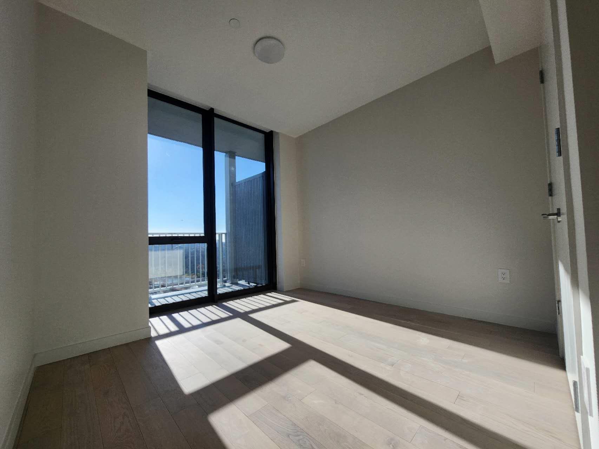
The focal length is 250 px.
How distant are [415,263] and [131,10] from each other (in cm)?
340

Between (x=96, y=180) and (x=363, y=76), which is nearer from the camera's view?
(x=96, y=180)

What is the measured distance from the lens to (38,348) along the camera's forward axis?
1689mm

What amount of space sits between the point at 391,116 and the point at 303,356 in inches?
108

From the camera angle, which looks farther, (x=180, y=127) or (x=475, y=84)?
(x=180, y=127)

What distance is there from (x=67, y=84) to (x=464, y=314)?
394 cm

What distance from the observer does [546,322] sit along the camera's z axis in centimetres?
197

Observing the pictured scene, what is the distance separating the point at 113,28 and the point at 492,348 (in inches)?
152

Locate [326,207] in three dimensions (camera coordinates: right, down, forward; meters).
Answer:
(0.41, -0.25, 3.67)

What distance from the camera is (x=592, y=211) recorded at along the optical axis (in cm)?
64

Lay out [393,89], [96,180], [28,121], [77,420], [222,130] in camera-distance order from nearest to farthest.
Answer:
[77,420]
[28,121]
[96,180]
[393,89]
[222,130]

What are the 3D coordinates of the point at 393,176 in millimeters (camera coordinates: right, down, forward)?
(1112, -572, 2908)

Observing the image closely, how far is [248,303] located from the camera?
3127 millimetres

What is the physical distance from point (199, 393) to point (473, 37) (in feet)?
11.2

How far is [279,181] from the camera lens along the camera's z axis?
3.96 m

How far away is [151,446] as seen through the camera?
1.00 meters

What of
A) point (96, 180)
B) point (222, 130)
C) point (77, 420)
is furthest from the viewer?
point (222, 130)

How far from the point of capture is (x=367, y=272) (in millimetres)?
3158

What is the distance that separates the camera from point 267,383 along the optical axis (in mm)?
1400

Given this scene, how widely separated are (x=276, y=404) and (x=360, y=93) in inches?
124

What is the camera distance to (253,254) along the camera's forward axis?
3.81 metres

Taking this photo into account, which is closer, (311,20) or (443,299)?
(311,20)

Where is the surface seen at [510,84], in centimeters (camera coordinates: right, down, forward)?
(184, -122, 214)
